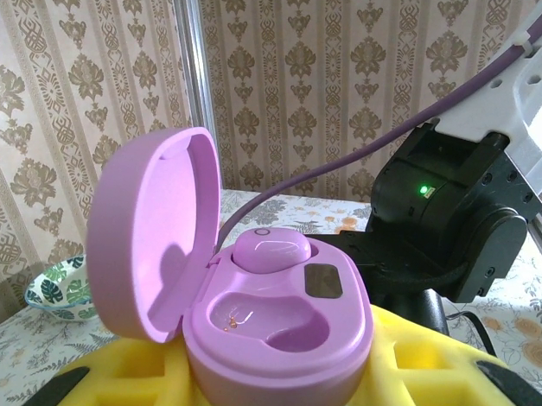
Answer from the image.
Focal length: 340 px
Answer this for the image: the spot at (x=481, y=64) closer to the camera than the charging case at pixel (x=280, y=333)?
[a] No
[b] Yes
Answer: a
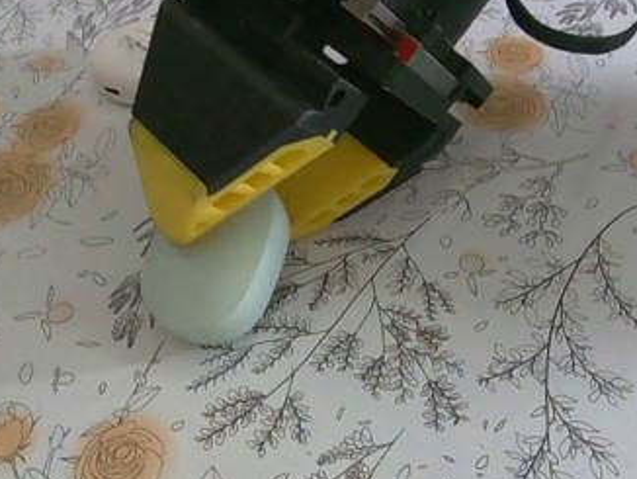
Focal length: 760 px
Answer this for the image: the small whitish bud at pixel (x=122, y=59) closer to the camera than the spot at (x=565, y=395)?
[a] No
[b] Yes
Answer: a
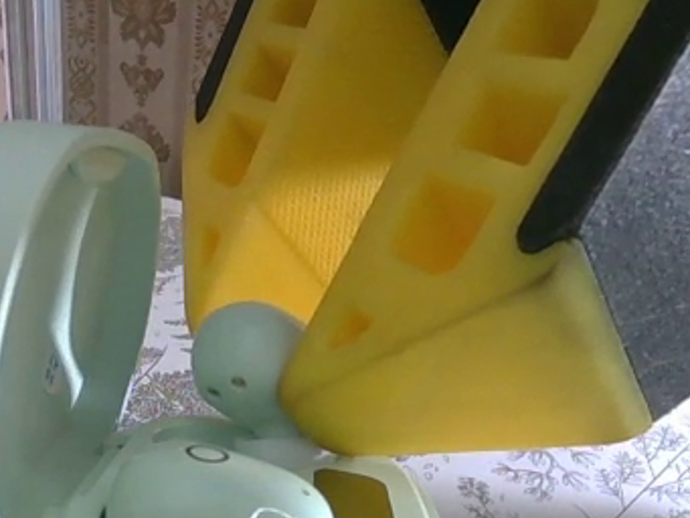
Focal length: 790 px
Answer this for the image: the spot at (x=563, y=500) closer to the camera than the spot at (x=415, y=276)?
[a] Yes
[b] No
Answer: b
